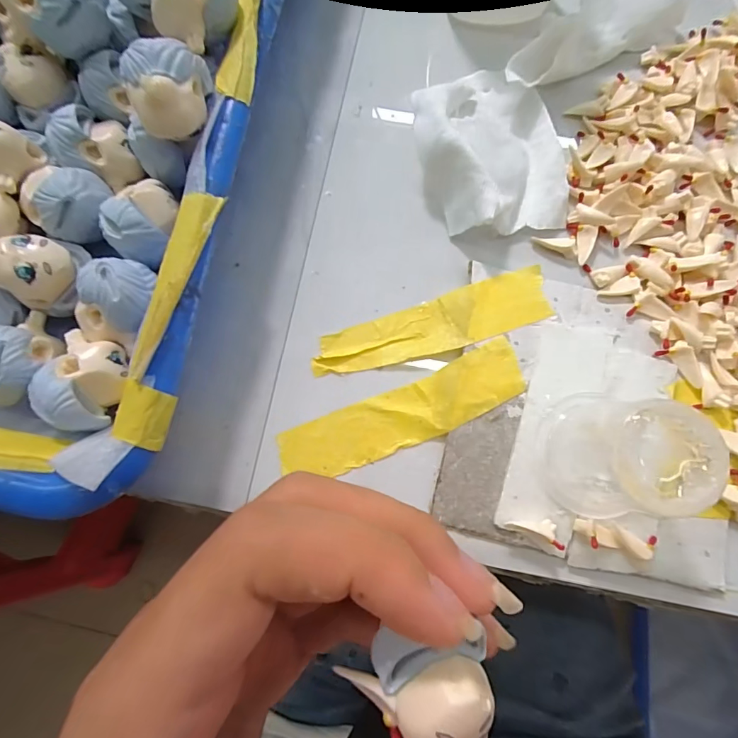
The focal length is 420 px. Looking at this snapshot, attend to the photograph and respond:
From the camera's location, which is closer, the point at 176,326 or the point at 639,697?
the point at 176,326

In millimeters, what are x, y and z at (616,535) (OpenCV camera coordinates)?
(75, 51, 127)

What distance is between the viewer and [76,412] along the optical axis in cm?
11.6

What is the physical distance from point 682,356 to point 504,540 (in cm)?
8.5

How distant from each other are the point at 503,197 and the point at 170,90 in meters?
0.107

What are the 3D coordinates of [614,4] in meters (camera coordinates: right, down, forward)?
(0.095, -0.140, 0.161)

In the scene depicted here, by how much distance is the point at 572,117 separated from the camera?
163 millimetres

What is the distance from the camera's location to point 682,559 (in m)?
0.129

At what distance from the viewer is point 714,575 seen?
0.129 m

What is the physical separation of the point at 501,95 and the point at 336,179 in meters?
0.075

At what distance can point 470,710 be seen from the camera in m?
0.076

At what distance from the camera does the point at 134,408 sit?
112 mm

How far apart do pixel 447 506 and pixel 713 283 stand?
11.8cm

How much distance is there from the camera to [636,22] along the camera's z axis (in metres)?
0.161

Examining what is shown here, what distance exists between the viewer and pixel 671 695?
751 millimetres

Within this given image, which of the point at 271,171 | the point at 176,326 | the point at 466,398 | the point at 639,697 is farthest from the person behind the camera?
the point at 639,697

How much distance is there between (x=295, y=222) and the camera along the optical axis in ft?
0.509

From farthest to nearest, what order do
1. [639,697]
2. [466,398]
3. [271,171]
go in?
[639,697]
[271,171]
[466,398]

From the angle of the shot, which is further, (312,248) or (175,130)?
(312,248)

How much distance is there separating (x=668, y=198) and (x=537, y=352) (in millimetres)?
76

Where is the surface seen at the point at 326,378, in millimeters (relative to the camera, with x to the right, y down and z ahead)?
(-14, 3, 143)

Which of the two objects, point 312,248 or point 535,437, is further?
point 312,248

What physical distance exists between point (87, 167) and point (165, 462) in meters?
0.100
